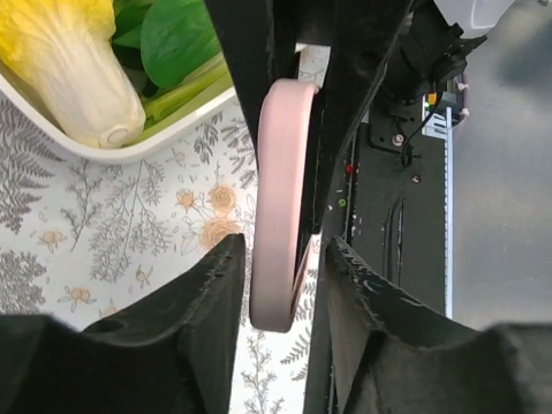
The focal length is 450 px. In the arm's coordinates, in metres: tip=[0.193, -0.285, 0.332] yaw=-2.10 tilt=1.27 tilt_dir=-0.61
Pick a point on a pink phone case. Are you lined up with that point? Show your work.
Pink phone case: pixel (278, 279)
Where the gripper would land if lowered straight down: (282, 247)
Gap right in the image ≈ -0.006 m
Gap up in the image ≈ -0.015 m
Image right, in the arm's axes = (cos(yaw), sin(yaw)) = (cos(-2.10), sin(-2.10)) = (-0.505, -0.863)
Image up, in the arm's axes = (-sin(yaw), cos(yaw)) = (0.863, -0.505)
Move = gap right × image right + gap up × image up = -0.006 × (-0.505, -0.863) + (-0.015) × (0.863, -0.505) = (-0.010, 0.013) m
Goal = tip + move = (0.193, -0.285) + (-0.010, 0.013) = (0.183, -0.272) m
Distance to move = √((-0.010)² + 0.013²) = 0.016 m
Lined up (within 0.02 m)? 0.016 < 0.02, so yes
